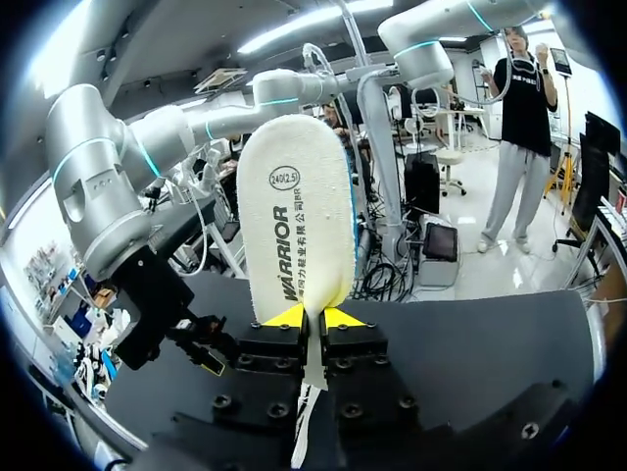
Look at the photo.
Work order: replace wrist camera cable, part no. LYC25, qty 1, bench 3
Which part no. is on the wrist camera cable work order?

The part number is LYC25.

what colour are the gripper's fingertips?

Yellow

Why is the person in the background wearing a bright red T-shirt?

The person's T-shirt is black, not red.

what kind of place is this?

A robotics lab or workshop

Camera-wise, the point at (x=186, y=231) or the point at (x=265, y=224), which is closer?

the point at (x=265, y=224)

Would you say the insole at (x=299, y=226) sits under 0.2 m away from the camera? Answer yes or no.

yes

